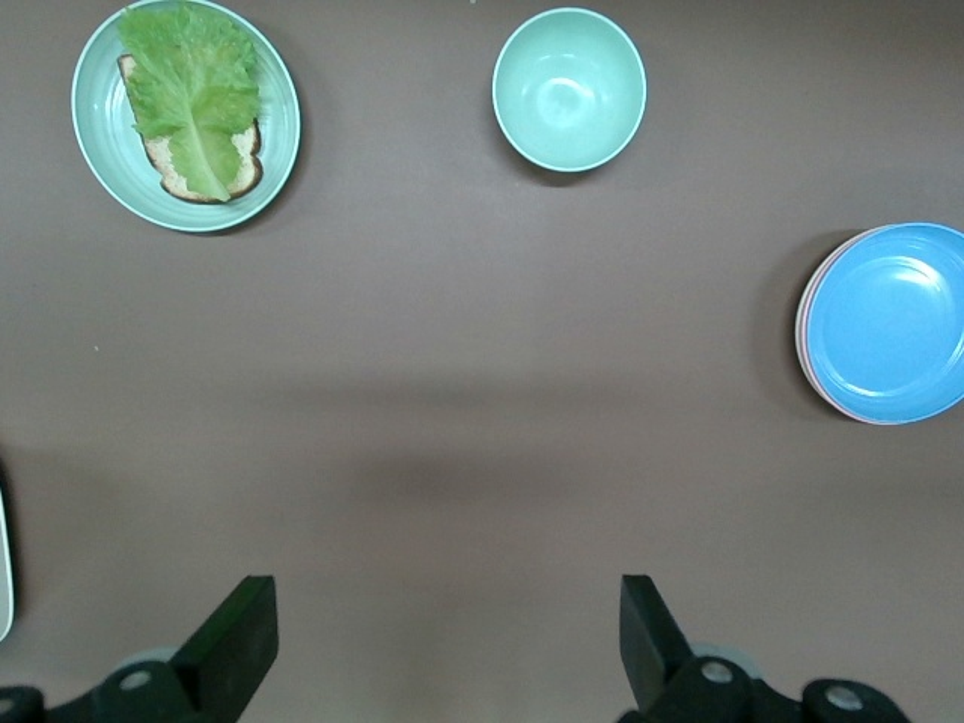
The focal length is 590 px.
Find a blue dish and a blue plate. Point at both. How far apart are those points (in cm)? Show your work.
Blue dish: at (570, 76), depth ≈ 54.1 cm
Blue plate: at (884, 320), depth ≈ 59.3 cm
Offset in the image plane ≈ 39.9 cm
Depth offset = 59.3 - 54.1 = 5.2 cm
Total distance = √(offset in the image plane² + depth offset²) = √(39.9² + 5.2²) = 40.2 cm
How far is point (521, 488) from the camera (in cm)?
61.8
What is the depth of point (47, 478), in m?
0.597
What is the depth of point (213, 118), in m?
0.516
